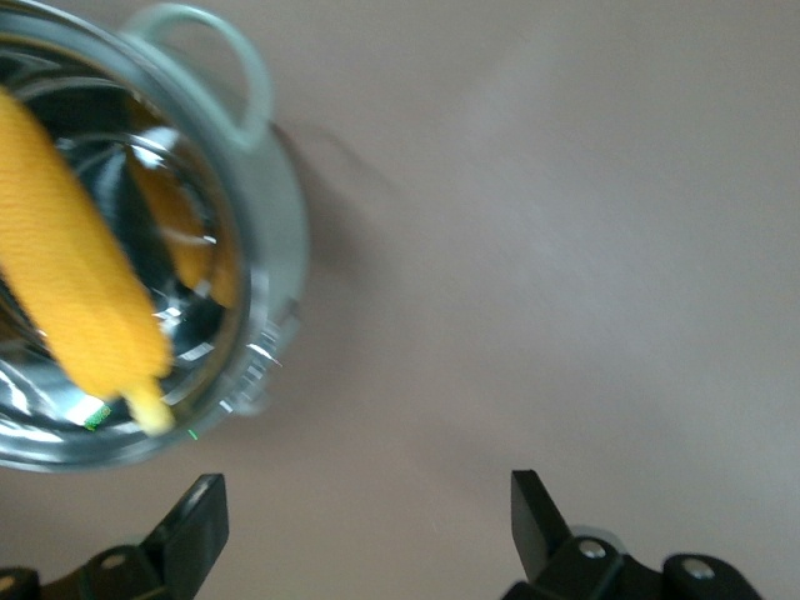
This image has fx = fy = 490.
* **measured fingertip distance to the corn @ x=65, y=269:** 18.6 cm
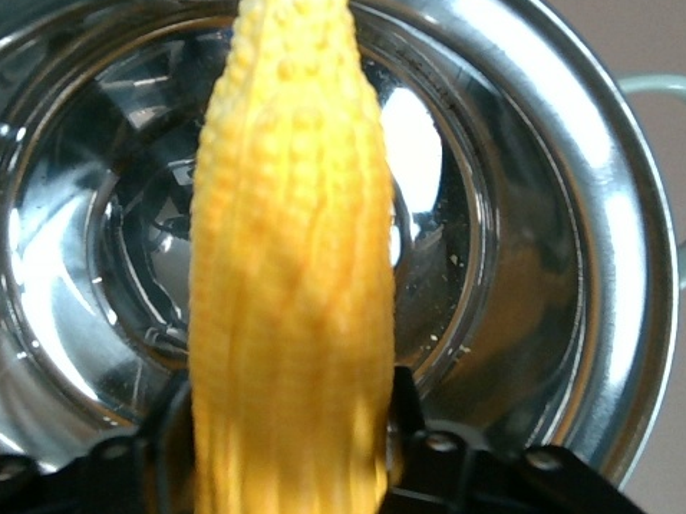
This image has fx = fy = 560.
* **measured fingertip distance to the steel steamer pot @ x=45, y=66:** 12.2 cm
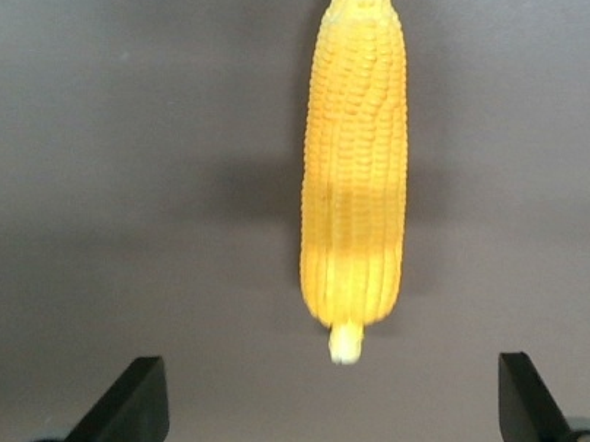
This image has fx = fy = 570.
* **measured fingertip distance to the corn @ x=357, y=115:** 11.0 cm
